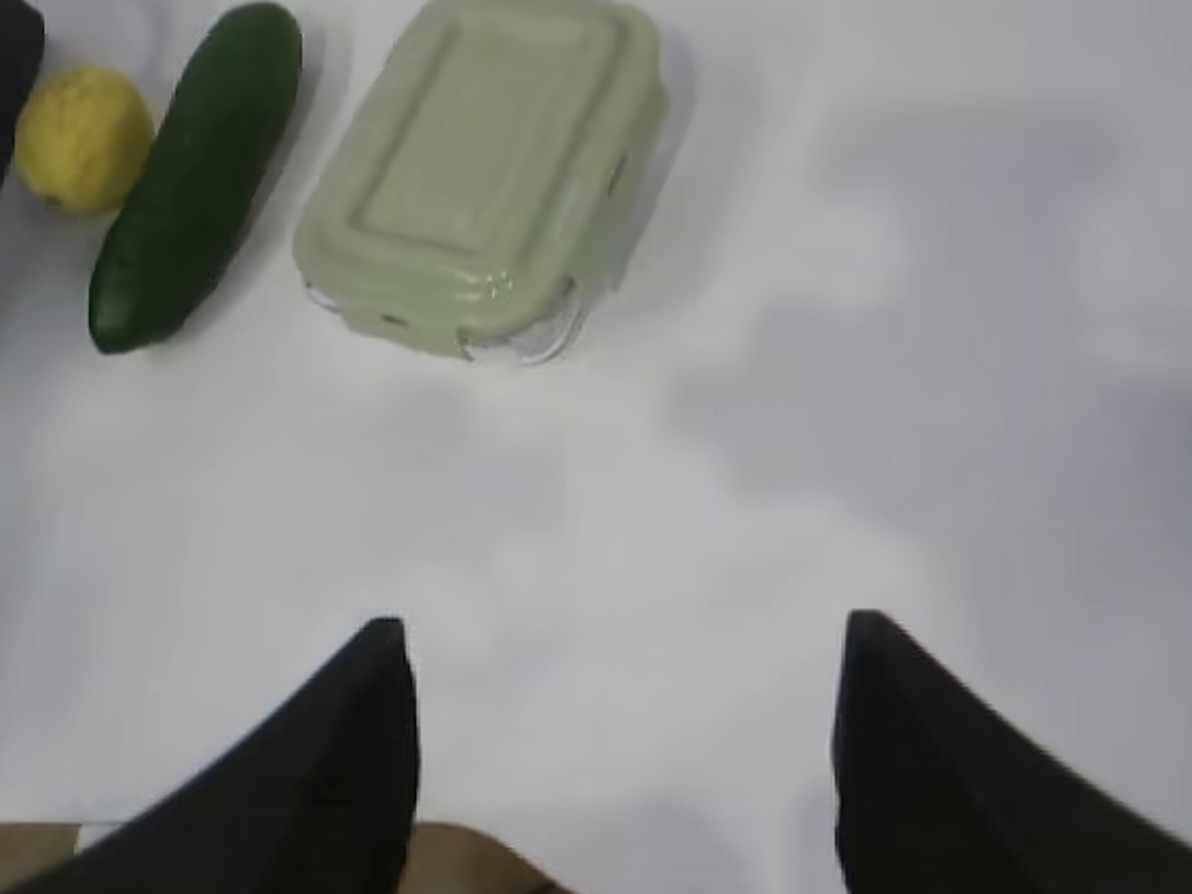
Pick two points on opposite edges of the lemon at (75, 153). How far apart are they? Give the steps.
Actual size ≈ 6.3 cm
Edge pixels: (50, 201), (118, 72)
Size in pixels = √((118 − 50)² + (201 − 72)²) = 146 px
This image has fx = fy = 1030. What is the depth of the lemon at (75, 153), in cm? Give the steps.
Depth = focal length × actual size / size in pixels = 1030 × 6.3 / 146 = 44.4 cm
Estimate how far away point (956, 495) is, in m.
0.340
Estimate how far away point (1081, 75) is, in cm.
39.5
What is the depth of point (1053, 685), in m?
0.313
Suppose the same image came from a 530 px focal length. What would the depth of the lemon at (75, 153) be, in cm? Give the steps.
Depth = focal length × actual size / size in pixels = 530 × 6.3 / 146 = 22.9 cm
